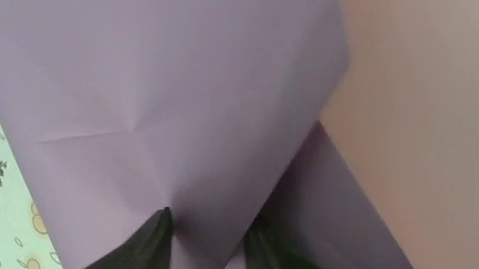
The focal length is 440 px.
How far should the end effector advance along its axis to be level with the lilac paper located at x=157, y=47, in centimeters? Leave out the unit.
5
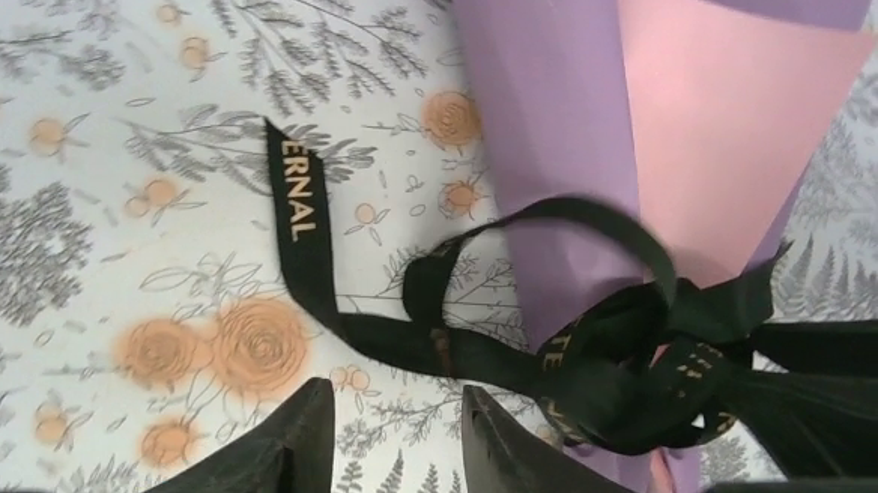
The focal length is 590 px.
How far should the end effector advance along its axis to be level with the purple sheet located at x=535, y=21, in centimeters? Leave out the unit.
16
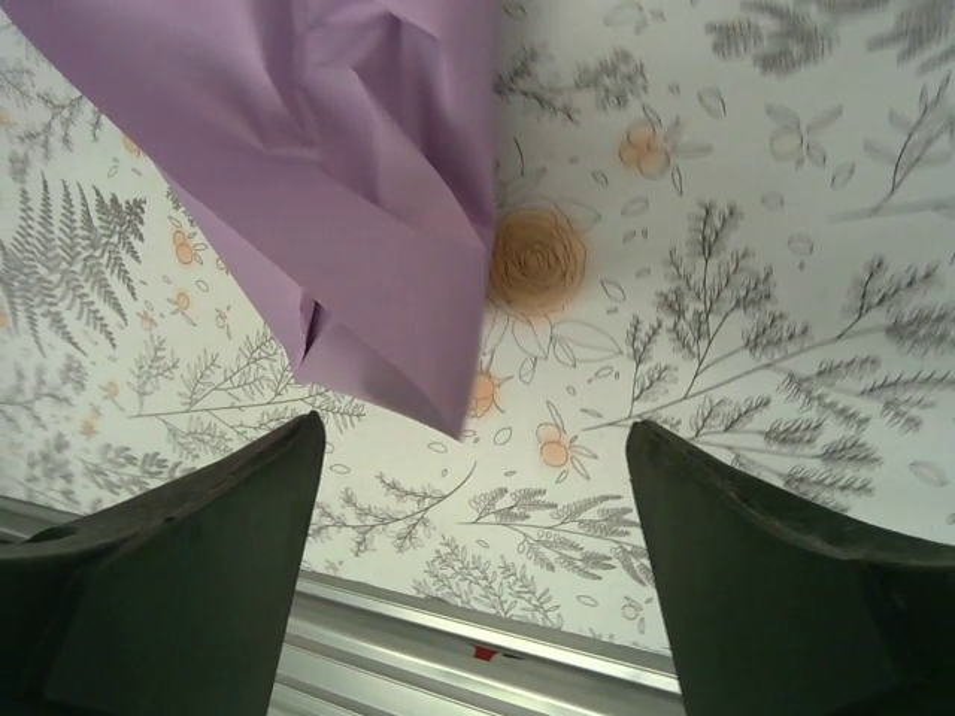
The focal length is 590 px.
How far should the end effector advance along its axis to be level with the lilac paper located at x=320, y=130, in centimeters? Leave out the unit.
8
